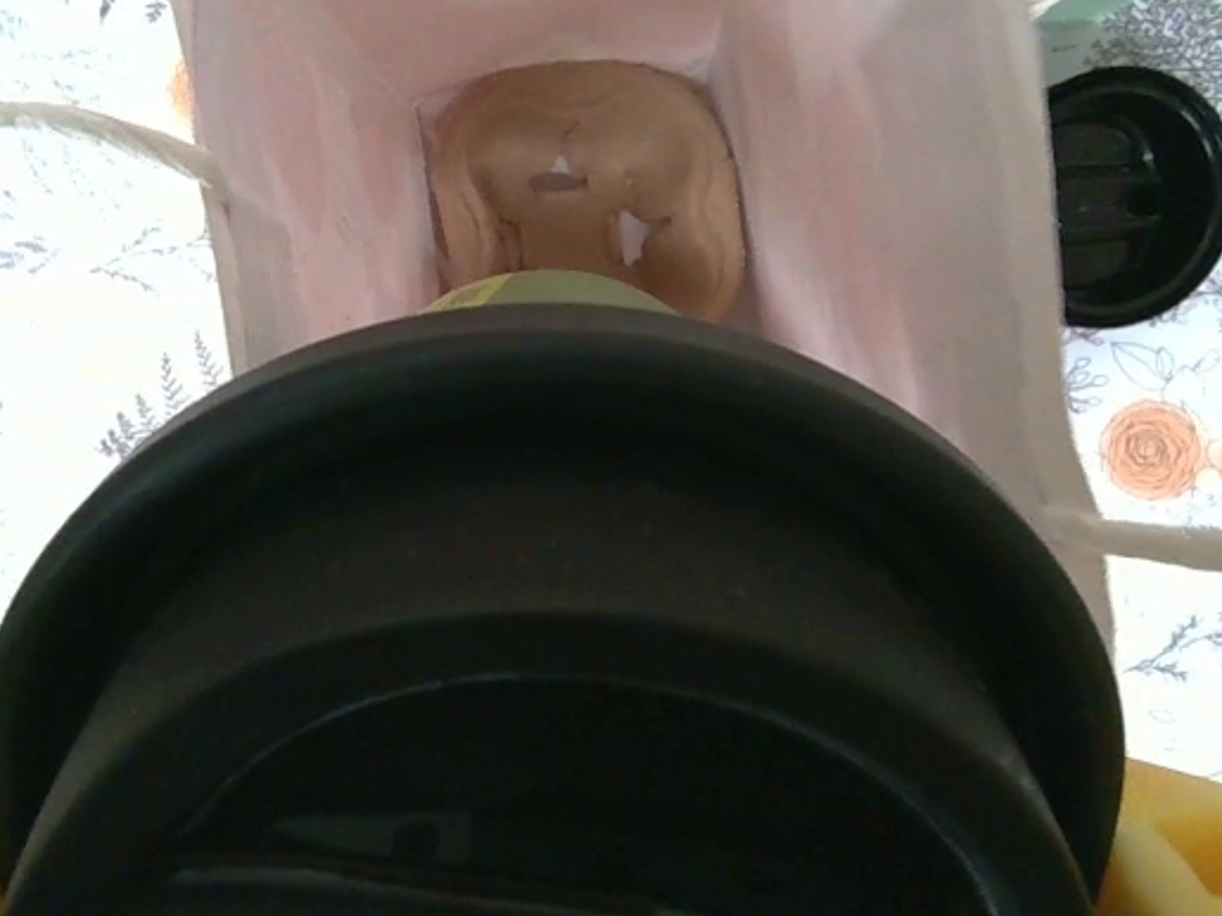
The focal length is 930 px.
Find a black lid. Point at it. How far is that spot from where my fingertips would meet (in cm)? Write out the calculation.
Where the fingertips would meet: pixel (536, 777), depth ~ 9.3 cm
Black lid: pixel (1147, 164), depth ~ 33.4 cm
Forward = object depth - fingertip depth = 33.4 - 9.3 = 24.1 cm
Right of the fingertips ~ 22.6 cm
Down from the fingertips ~ -13.0 cm
Straight-line distance = sqrt(forward**2 + right**2 + down**2) = sqrt(24.1**2 + 22.6**2 + (-13.0)**2) = 35.5 cm
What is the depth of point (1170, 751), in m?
0.36
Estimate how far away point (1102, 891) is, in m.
0.07
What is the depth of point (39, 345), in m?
0.40
